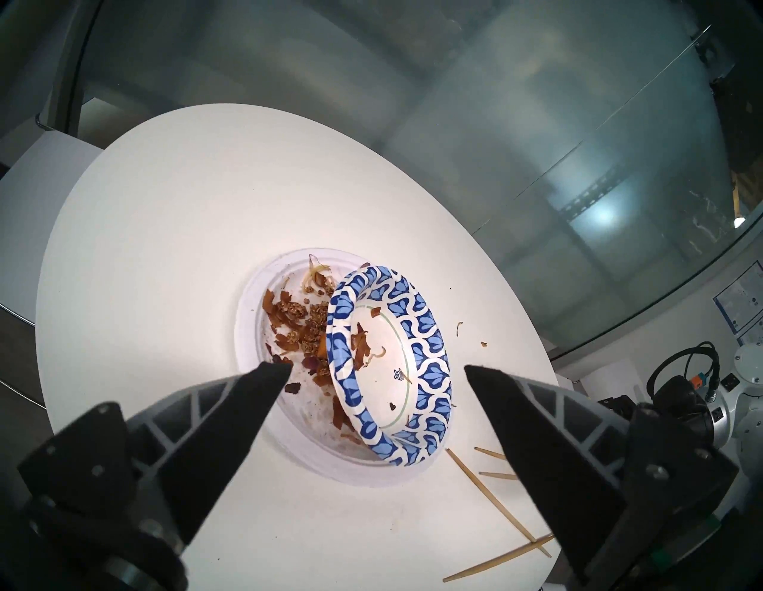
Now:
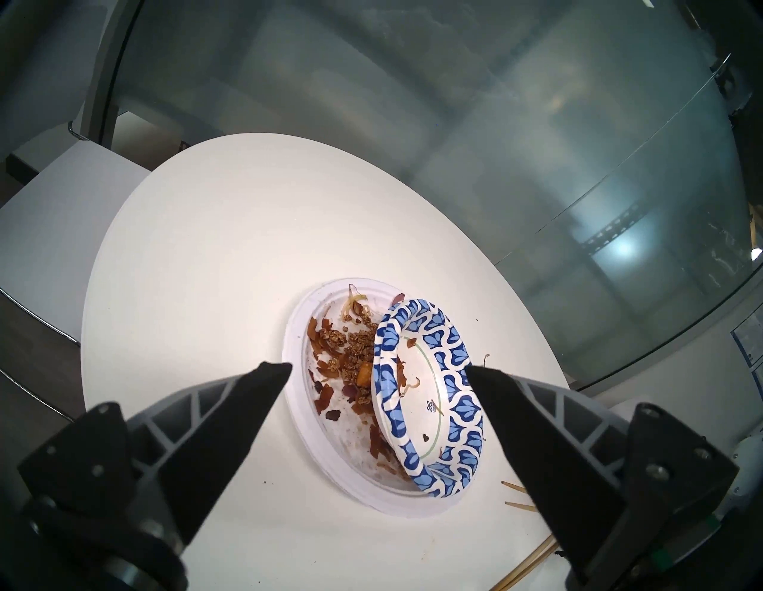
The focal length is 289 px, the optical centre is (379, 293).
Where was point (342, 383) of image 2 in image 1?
[303, 355]
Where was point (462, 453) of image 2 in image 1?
[429, 420]
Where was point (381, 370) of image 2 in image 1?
[333, 338]
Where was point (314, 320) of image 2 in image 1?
[270, 292]
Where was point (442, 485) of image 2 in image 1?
[404, 453]
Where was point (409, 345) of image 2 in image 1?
[373, 314]
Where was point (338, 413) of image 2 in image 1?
[298, 385]
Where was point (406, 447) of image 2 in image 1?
[361, 416]
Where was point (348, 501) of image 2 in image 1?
[310, 473]
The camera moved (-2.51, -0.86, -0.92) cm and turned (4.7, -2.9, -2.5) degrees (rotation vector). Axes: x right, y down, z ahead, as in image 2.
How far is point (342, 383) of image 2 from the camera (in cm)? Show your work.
In image 1: (303, 355)
Lens distortion: small
Without the rotation = (303, 355) rotated by (-4.7, 2.9, 2.5) degrees = (314, 376)
Shift in x = 314 - 342 = -28 px
Pixels from centre = 314 - 379 = -65 px
Depth = (focal length * move right - pixels from centre * move ahead) / shift = (289 * (-2.51) - (-65) * (-0.92)) / (-28) = (-725.39 - 59.8) / (-28) = -785.19 / (-28) = 28.0 cm
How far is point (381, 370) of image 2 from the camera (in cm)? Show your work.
In image 1: (333, 338)
Lens distortion: small
Without the rotation = (333, 338) rotated by (-4.7, 2.9, 2.5) degrees = (345, 360)
Shift in x = 345 - 381 = -36 px
Pixels from centre = 345 - 379 = -34 px
Depth = (focal length * move right - pixels from centre * move ahead) / shift = (289 * (-2.51) - (-34) * (-0.92)) / (-36) = (-725.39 - 31.28) / (-36) = -756.67 / (-36) = 21.0 cm
